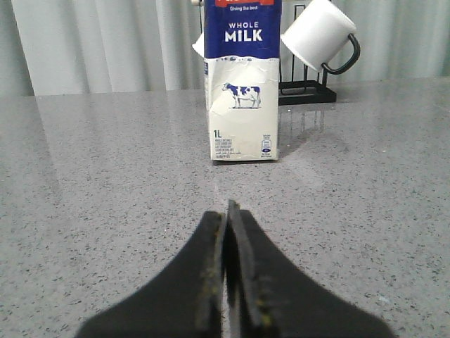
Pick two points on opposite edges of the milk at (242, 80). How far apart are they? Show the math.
Real size ≈ 7.2 cm
Endpoints: (205, 80), (278, 80)
Apparent size = 278 - 205 = 73 px
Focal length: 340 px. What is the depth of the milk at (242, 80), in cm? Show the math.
Distance from the camera = focal length * real size / apparent size = 340 * 7.2 / 73 = 33.5 cm
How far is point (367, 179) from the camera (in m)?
0.335
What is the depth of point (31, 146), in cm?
47.6
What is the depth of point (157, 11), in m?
0.714
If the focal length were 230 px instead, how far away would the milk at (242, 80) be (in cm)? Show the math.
Distance from the camera = focal length * real size / apparent size = 230 * 7.2 / 73 = 22.7 cm
